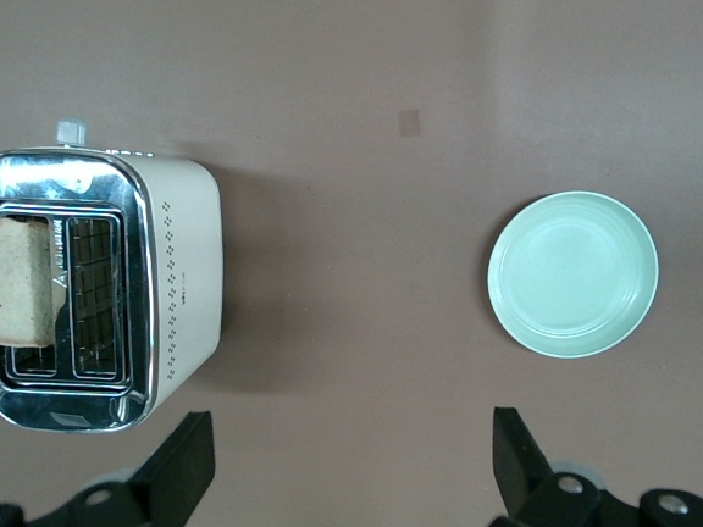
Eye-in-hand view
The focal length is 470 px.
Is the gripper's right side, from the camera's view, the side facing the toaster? no
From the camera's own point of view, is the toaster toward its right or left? left
